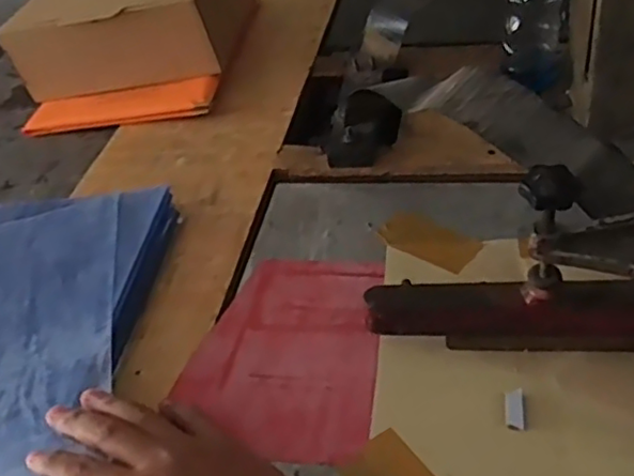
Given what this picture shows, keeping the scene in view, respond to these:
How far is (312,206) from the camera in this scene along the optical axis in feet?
2.192

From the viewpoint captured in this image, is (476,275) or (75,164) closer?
(476,275)

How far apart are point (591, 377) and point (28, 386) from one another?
41.5cm

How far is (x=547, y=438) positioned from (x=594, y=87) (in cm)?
36.2

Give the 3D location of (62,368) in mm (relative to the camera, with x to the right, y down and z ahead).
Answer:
(-189, 96, 536)

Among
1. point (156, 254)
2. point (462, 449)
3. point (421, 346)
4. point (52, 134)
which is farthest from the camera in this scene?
point (52, 134)

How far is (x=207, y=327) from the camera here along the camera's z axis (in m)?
0.578

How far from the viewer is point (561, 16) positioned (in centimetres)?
72.3

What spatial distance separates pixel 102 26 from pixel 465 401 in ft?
2.019

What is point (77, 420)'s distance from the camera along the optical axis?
47.8 cm

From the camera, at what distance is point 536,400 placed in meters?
0.466

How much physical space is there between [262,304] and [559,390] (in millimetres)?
254

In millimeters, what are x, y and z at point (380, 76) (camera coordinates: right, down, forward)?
(78, -199, 802)

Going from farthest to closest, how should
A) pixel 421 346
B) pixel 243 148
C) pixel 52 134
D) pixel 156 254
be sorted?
pixel 52 134
pixel 243 148
pixel 156 254
pixel 421 346

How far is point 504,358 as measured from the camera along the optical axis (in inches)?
19.64

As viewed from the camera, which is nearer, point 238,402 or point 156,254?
point 238,402

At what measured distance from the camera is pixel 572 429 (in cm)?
44.6

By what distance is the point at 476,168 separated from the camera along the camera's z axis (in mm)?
663

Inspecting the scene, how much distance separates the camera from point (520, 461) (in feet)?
1.442

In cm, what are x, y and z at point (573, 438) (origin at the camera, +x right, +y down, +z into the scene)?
(17.3, 13.4, 44.2)

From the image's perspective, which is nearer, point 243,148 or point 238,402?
point 238,402

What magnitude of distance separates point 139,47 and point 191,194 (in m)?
0.235

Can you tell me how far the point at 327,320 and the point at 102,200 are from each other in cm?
27.4
